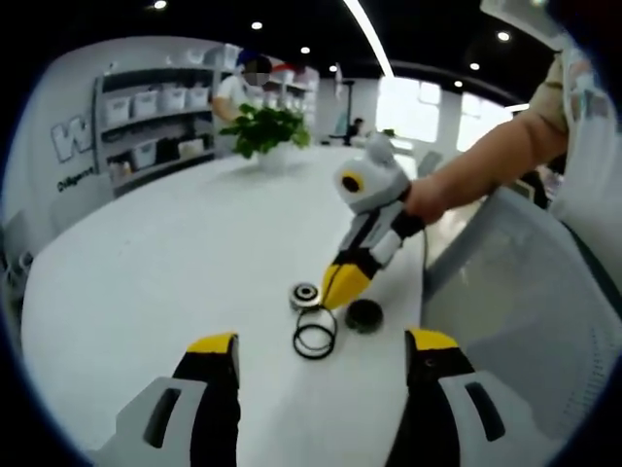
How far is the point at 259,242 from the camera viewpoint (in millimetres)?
370

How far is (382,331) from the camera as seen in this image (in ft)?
0.721

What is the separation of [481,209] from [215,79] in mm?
2639

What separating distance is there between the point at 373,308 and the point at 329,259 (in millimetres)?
130

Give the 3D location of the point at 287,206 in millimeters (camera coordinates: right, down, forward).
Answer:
(-77, -82, 512)

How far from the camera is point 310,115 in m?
3.816

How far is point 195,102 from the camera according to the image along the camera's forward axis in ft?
5.131

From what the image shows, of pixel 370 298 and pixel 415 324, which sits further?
pixel 370 298

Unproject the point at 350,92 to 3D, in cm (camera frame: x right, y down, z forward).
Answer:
(33.2, -149.3, 170.7)

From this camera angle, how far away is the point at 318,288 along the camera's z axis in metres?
0.280

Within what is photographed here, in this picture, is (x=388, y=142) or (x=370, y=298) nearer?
(x=388, y=142)

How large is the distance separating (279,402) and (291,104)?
4.062 metres

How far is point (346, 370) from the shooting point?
0.586 ft

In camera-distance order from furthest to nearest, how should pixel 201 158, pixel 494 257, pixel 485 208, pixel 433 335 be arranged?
pixel 201 158, pixel 485 208, pixel 494 257, pixel 433 335

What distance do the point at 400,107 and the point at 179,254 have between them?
5314 mm

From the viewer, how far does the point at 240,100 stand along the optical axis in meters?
1.202

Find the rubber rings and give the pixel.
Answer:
[315,335]

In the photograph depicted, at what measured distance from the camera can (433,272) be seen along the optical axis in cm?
30.1
